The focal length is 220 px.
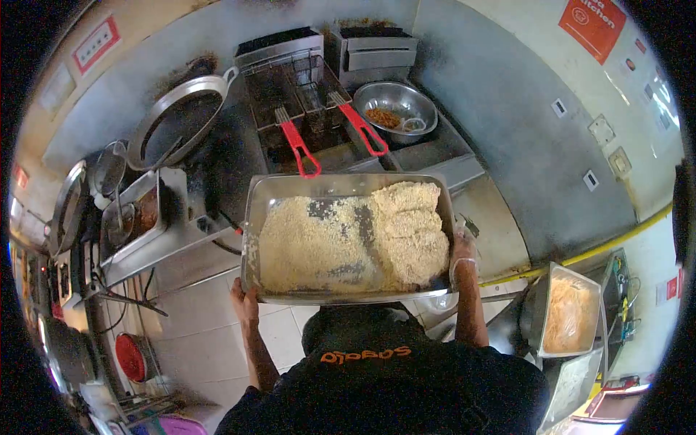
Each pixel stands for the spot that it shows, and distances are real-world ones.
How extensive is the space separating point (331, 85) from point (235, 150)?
47.6cm

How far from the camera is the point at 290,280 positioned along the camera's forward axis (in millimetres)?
539

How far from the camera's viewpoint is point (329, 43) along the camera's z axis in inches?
30.21

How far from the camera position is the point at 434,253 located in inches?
18.96

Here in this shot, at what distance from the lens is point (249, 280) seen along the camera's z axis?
0.462 meters

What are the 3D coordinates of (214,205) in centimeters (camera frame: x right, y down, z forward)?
(-51.1, -3.4, 72.6)

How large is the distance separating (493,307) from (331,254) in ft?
7.754

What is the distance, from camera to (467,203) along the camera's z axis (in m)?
1.130

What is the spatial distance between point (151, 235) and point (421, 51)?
4.817ft

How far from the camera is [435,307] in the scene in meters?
1.121

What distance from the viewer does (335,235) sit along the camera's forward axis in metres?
0.602

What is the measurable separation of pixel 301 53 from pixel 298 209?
682mm

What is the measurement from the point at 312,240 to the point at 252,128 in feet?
1.678

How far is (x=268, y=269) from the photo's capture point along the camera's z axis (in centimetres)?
53.6

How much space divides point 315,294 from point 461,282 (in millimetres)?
349

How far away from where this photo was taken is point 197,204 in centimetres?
70.1

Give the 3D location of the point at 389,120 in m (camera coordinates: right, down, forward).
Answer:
(0.186, -0.452, 0.989)

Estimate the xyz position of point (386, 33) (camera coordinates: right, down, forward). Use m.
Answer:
(0.169, -0.852, 0.781)
